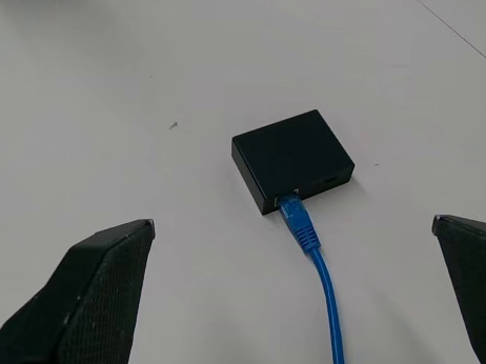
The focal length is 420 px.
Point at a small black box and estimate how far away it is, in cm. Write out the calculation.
Pixel: (292, 156)
Endpoints: (278, 122), (307, 197)
Span in the image = sqrt((307 - 278)**2 + (197 - 122)**2) = 80 px
True span ~ 4.7 cm
Depth = focal length * true span / span in the image = 420 * 4.7 / 80 = 24.7 cm
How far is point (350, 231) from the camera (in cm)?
21.8
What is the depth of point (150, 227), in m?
0.101
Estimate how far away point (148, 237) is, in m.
0.099
